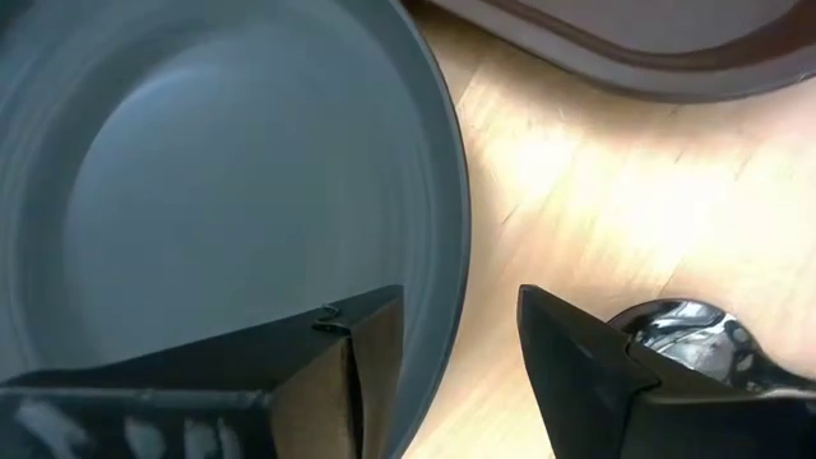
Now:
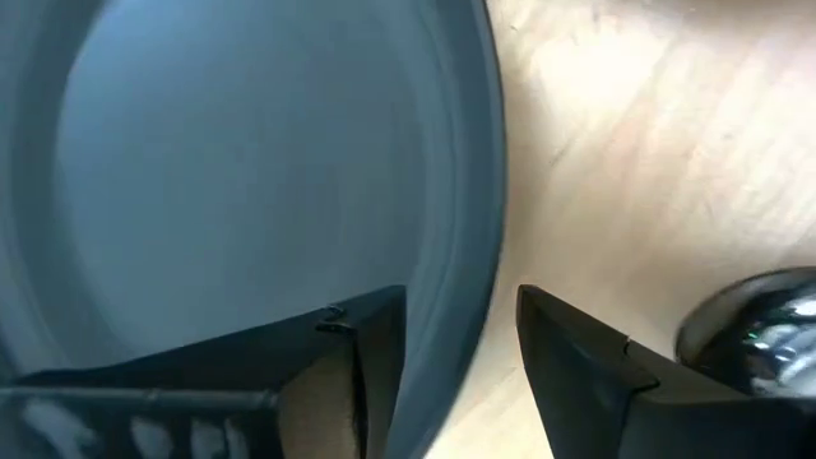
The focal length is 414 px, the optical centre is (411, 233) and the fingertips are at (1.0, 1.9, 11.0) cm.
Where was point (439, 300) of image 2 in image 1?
[418, 321]
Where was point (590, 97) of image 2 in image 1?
[527, 179]
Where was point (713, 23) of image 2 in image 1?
[604, 134]
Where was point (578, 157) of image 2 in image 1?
[519, 220]
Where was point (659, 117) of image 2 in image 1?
[573, 195]
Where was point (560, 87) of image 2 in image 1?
[506, 171]
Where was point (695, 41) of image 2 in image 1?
[593, 145]
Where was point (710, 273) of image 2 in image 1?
[612, 304]
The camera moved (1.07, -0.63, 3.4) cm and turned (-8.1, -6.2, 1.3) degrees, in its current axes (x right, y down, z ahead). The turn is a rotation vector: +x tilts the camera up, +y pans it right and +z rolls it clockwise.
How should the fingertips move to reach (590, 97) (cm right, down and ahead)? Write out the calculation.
Match in image 1: (527, 179)
Lens distortion: small
Corrected for the turn = (527, 179) rotated by (8.1, 6.2, -1.3) degrees = (579, 111)
Shift in y = 111 - 97 = 14 px
Pixels from centre = 111 - 233 = -122 px
Depth = (focal length · move down - pixels from centre · move ahead) / shift = (414 · (-0.63) - (-122) · 3.4) / 14 = (-260.82 - (-414.8)) / 14 = 153.98 / 14 = 11.0 cm
Right of the camera = (x - centre x) · depth / focal length = (590 - 411) · 11.0 / 414 = 4.8 cm
Down from the camera = (y - centre y) · depth / focal length = (97 - 233) · 11.0 / 414 = -3.6 cm
From the fingertips = (right, down, depth) - fingertips = (4.8, -3.6, 11.0) - (1.0, 1.9, 11.0) = (3.8, -5.5, 0.0) cm
Would closing now pinch that exact spot? no
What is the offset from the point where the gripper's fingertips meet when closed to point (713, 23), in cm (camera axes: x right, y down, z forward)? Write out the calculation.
Match in image 1: (604, 134)
Lens distortion: small
Corrected for the turn = (604, 134) rotated by (8.1, 6.2, -1.3) degrees = (670, 56)
Shift in x = 670 - 713 = -43 px
Pixels from centre = 670 - 411 = 259 px
Depth = (focal length · move right - pixels from centre · move ahead) / shift = (414 · 1.07 - 259 · 3.4) / (-43) = (442.98 - 880.6) / (-43) = -437.62 / (-43) = 10.2 cm
Right of the camera = (x - centre x) · depth / focal length = (713 - 411) · 10.2 / 414 = 7.4 cm
Down from the camera = (y - centre y) · depth / focal length = (23 - 233) · 10.2 / 414 = -5.2 cm
From the fingertips = (right, down, depth) - fingertips = (7.4, -5.2, 10.2) - (1.0, 1.9, 11.0) = (6.4, -7.1, -0.8) cm
Would closing now pinch that exact spot? no
